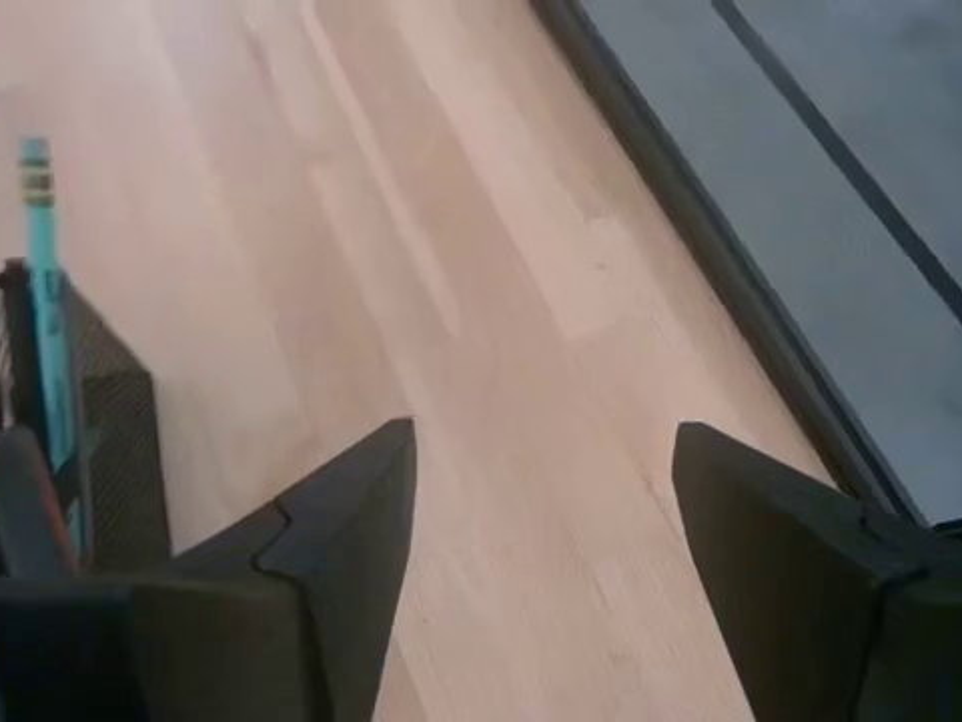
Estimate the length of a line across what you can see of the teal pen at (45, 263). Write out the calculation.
True size ≈ 10.5 cm
Edge pixels: (32, 136), (66, 467)
Apparent size = √((66 − 32)² + (467 − 136)²) = 333 px
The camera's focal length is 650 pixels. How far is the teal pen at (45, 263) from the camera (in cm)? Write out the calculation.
Depth = focal length × true size / apparent size = 650 × 10.5 / 333 = 20.5 cm
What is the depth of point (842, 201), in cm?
168.1
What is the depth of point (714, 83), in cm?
178.6
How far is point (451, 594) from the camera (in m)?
0.29
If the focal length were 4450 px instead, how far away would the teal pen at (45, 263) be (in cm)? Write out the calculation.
Depth = focal length × true size / apparent size = 4450 × 10.5 / 333 = 140.3 cm
